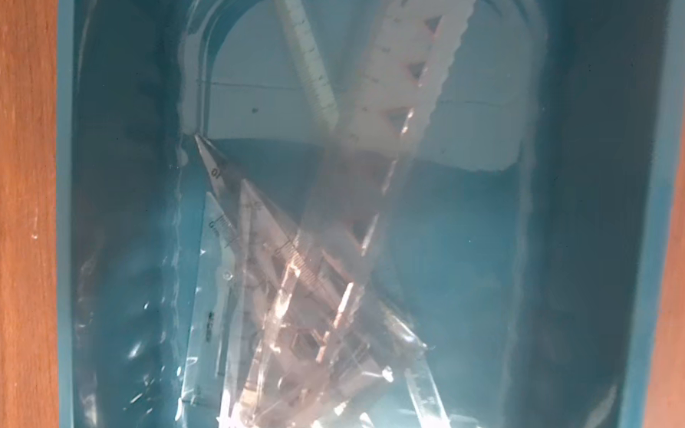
> Identify whichever of the teal storage box @ x=70, y=170 and the point at x=345, y=376 lies farther from the camera.
The point at x=345, y=376.
> Let me check the distance from the teal storage box @ x=70, y=170 to the long straight ruler @ x=389, y=113. (Unit: mm)
Approx. 117 millimetres.
> Work out which of the point at x=179, y=371 and the point at x=153, y=93 is closer to the camera.
The point at x=153, y=93.
> distance camera the long straight ruler @ x=389, y=113
(Unit: mm)
Approx. 205 millimetres.
> Guess how far the point at x=192, y=98 is from the lens. (Unit: mm)
Approx. 208 millimetres.
